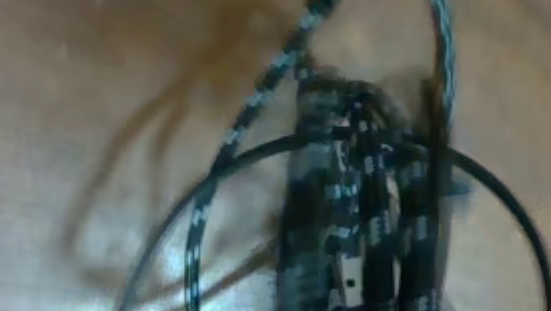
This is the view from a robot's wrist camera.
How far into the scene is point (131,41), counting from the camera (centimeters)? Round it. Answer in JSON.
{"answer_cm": 17}
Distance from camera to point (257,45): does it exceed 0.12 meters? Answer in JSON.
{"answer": true}
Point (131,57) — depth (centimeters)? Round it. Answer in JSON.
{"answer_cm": 17}
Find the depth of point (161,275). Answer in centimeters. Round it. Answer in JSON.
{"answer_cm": 20}
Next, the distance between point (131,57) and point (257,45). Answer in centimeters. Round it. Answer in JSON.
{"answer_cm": 3}
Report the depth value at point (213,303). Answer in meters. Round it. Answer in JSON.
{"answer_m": 0.22}
